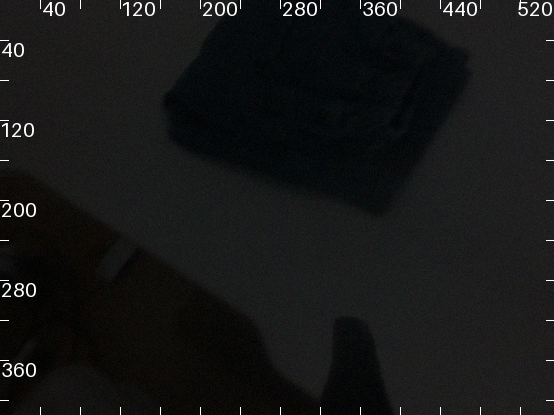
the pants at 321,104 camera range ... 50.0 centimeters
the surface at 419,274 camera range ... 47.2 centimeters
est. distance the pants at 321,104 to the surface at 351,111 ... 3.0 centimeters
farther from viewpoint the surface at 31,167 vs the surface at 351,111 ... the surface at 31,167
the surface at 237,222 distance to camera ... 51.8 centimeters
